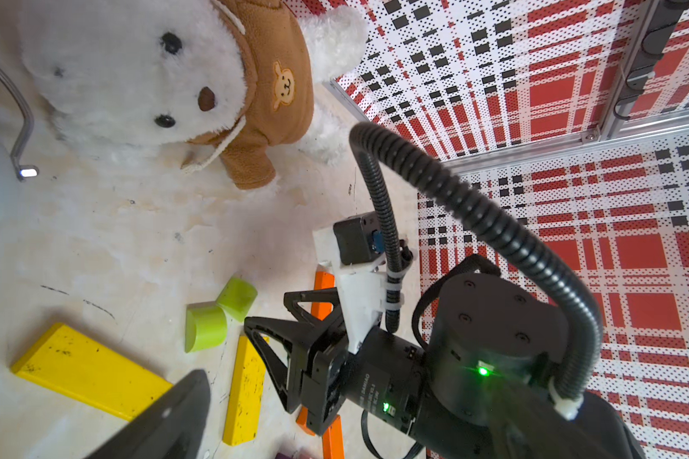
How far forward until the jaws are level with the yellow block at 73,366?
Something like 5.8 cm.
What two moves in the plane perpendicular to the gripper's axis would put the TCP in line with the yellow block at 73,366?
To line the gripper up with the yellow block at 73,366 in its own frame, it should move 16.9 cm left and 6.5 cm down.
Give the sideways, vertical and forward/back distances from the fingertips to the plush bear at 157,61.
Estimate: 11.3 cm left, 9.2 cm up and 13.1 cm forward.
